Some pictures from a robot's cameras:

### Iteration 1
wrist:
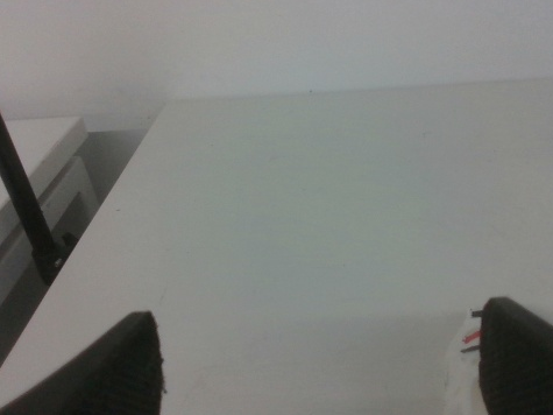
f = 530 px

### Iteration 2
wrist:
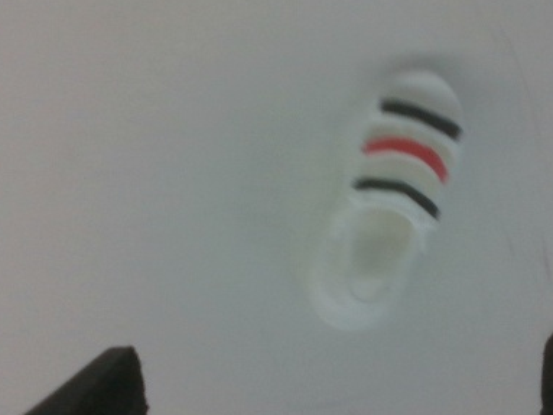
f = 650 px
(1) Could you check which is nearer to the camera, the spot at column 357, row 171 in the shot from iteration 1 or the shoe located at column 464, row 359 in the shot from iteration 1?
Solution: The shoe located at column 464, row 359 in the shot from iteration 1

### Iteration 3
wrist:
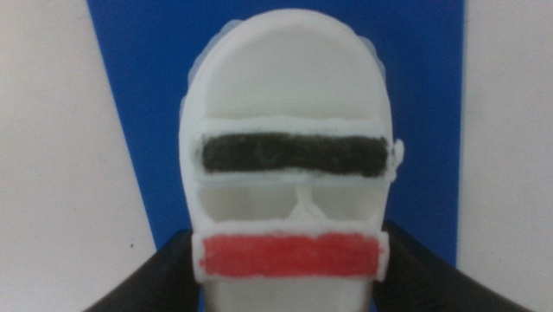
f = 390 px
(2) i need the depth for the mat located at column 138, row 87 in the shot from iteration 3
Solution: 4.5 inches
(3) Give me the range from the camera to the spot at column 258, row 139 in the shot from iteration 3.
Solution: 3.4 inches
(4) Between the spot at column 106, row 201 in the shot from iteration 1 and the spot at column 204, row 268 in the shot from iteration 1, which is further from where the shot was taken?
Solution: The spot at column 106, row 201 in the shot from iteration 1
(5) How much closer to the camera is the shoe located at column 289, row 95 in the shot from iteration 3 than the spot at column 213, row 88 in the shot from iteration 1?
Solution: 21.4 inches
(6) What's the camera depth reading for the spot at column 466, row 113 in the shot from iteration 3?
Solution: 4.7 inches
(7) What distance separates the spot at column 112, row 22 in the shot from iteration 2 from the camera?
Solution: 12.8 inches
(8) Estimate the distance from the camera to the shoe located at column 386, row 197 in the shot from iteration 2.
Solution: 11.9 inches
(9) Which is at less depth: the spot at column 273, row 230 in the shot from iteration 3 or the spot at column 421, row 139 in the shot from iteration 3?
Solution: The spot at column 273, row 230 in the shot from iteration 3
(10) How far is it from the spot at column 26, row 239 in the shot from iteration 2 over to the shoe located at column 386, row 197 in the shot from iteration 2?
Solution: 6.7 inches
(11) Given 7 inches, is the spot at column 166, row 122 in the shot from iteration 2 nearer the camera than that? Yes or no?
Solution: No
